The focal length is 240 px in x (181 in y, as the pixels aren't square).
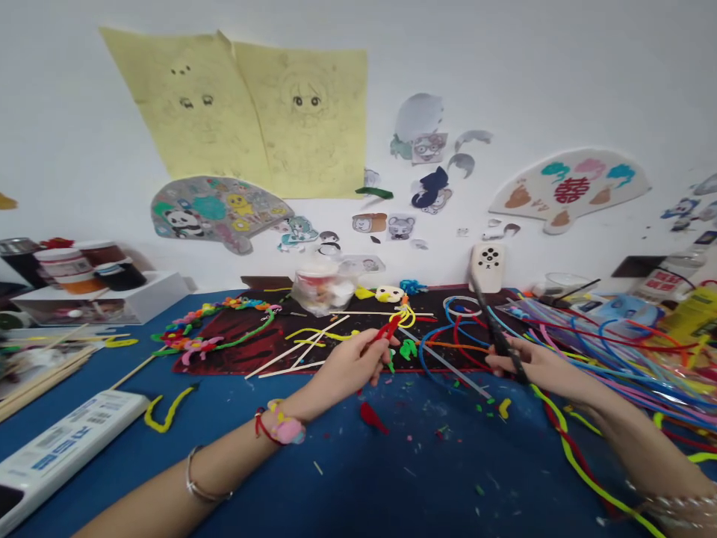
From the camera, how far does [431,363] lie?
15.16 inches

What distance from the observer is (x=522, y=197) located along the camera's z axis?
528 millimetres

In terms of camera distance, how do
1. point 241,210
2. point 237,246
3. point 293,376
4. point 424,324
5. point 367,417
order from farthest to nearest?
1. point 237,246
2. point 241,210
3. point 424,324
4. point 293,376
5. point 367,417

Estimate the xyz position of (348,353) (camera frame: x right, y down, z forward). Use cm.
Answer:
(-1.1, 12.3, 25.4)

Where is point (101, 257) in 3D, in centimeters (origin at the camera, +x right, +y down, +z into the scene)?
(-56.3, -3.1, 52.5)

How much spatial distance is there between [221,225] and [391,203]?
0.41 metres

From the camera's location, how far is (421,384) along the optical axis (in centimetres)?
35.1

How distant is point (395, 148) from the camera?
0.47 m

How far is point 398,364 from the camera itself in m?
0.38

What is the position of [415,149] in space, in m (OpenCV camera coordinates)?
(0.113, -0.309, 0.474)

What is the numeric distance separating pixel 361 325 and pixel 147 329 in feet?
1.48

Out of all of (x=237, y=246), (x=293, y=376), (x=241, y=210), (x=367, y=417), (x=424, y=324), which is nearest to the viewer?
(x=367, y=417)

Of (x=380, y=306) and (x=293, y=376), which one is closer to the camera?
(x=293, y=376)

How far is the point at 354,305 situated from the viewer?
0.57m

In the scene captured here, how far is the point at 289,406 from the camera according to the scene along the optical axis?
0.703 ft

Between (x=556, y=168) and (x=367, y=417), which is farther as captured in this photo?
(x=556, y=168)

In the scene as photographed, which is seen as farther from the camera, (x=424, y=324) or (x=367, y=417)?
(x=424, y=324)

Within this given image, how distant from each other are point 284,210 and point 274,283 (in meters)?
0.27

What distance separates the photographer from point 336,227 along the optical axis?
575 millimetres

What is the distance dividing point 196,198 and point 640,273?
3.913 ft

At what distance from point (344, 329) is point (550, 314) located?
43.1cm

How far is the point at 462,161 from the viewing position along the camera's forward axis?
0.49 meters

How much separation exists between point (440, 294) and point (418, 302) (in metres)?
0.08
